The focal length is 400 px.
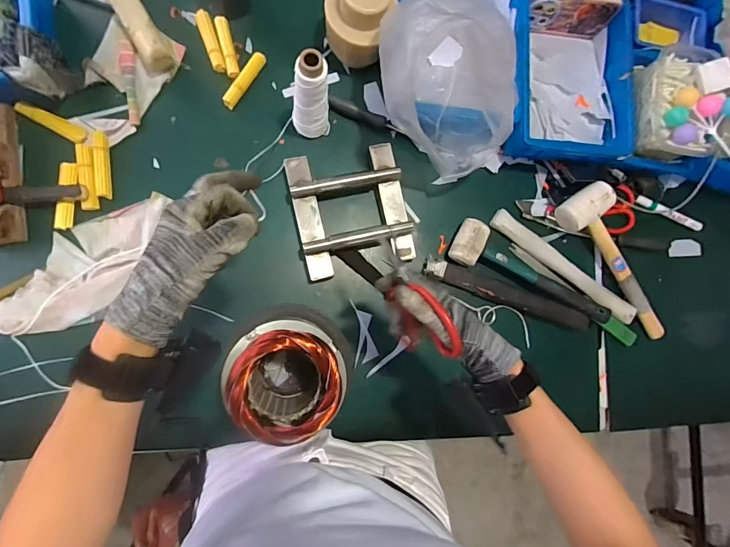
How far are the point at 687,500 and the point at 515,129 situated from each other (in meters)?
1.689

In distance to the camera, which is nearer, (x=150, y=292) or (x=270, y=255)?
(x=150, y=292)

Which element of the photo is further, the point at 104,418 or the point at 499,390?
the point at 499,390

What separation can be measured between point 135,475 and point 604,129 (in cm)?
122.2

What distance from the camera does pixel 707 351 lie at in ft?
3.242

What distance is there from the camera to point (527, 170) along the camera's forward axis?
0.698 meters

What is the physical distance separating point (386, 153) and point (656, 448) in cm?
164.4

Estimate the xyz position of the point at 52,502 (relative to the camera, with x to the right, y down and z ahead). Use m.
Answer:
(-0.207, 0.152, 0.262)

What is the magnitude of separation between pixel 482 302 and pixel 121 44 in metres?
0.700

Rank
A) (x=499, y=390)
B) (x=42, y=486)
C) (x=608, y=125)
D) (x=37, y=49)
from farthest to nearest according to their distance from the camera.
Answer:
(x=608, y=125) → (x=37, y=49) → (x=499, y=390) → (x=42, y=486)

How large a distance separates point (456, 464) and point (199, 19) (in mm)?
1476

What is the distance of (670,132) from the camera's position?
0.616m

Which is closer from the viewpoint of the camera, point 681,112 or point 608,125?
point 681,112

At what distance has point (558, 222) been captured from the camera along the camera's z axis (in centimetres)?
67.2

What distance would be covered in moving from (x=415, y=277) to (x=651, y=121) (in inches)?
19.53

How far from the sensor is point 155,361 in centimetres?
31.1

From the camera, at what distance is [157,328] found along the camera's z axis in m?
0.296

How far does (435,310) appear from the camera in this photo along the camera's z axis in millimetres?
406

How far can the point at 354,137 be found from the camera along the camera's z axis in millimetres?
673

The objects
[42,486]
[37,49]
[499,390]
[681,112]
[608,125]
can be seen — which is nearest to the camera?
[42,486]

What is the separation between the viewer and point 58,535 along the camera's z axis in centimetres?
26.4

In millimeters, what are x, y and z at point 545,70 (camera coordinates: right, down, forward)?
(312, -353, 686)

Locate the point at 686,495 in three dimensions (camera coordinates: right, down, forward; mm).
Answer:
(1211, 839, 1493)
